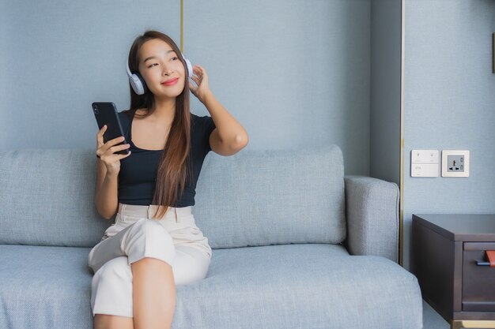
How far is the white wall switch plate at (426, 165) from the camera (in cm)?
159.5
